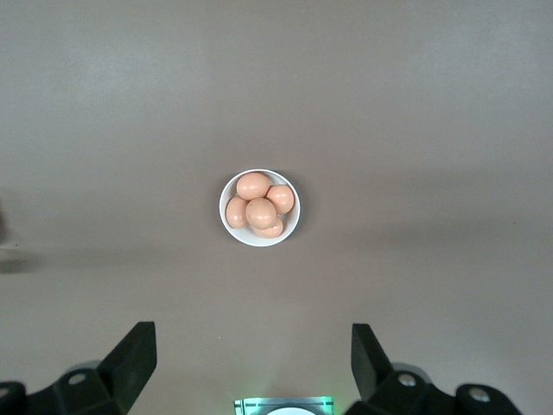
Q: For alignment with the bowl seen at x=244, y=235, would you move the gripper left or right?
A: Left.
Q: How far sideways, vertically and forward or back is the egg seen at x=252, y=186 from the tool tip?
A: To get to the egg seen at x=252, y=186: 23 millimetres to the left, 55 millimetres up and 324 millimetres forward.
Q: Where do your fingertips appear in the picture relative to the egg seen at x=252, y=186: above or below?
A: In the picture, the fingertips are below the egg seen at x=252, y=186.
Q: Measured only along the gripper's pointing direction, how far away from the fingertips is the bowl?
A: 349 millimetres along the approach axis.
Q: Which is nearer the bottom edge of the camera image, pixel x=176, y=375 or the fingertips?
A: Pixel x=176, y=375 is closer to the bottom edge than the fingertips.
